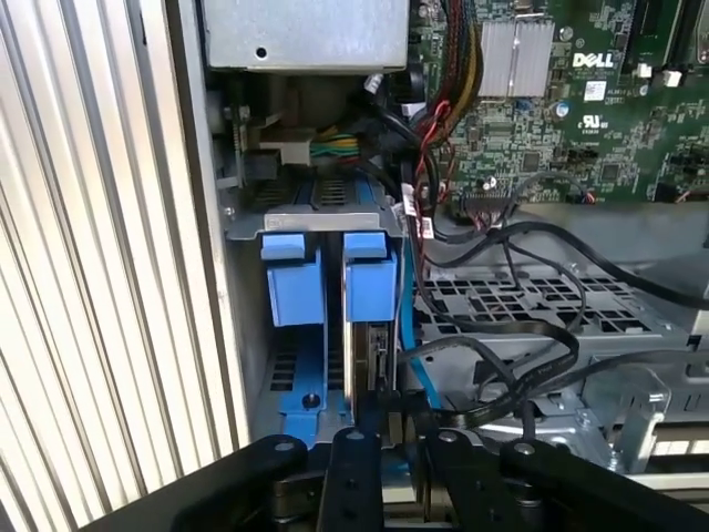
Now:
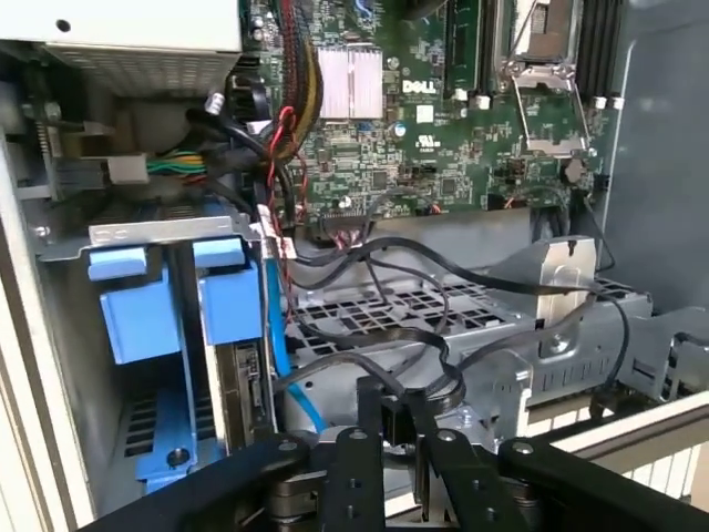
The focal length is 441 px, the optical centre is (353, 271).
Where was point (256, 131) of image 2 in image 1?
[409, 113]
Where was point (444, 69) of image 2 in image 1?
[629, 38]
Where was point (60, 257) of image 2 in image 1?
[241, 237]
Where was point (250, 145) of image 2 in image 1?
[403, 133]
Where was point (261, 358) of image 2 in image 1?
[390, 337]
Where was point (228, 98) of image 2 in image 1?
[387, 75]
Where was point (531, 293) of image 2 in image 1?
[689, 305]
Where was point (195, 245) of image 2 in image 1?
[346, 235]
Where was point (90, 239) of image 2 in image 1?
[264, 224]
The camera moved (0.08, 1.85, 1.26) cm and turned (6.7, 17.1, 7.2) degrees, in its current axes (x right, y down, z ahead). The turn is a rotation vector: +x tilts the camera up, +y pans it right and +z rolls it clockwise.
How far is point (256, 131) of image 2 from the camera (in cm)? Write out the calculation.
Match in image 1: (409, 113)
Lens distortion: small
Without the rotation = (409, 113) rotated by (-6.7, -17.1, -7.2) degrees = (260, 170)
Disparity in y = 170 - 131 = 39 px
Pixels from centre = 170 - 271 = -101 px
Depth = (focal length * move down - pixels from centre * move ahead) / disparity = (441 * 1.85 - (-101) * 1.26) / 39 = (815.85 - (-127.26)) / 39 = 943.11 / 39 = 24.2 cm
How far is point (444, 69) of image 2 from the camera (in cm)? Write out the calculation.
Match in image 1: (629, 38)
Lens distortion: small
Without the rotation = (629, 38) rotated by (-6.7, -17.1, -7.2) degrees = (440, 103)
Disparity in y = 103 - 69 = 34 px
Pixels from centre = 103 - 271 = -168 px
Depth = (focal length * move down - pixels from centre * move ahead) / disparity = (441 * 1.85 - (-168) * 1.26) / 34 = (815.85 - (-211.68)) / 34 = 1027.53 / 34 = 30.2 cm
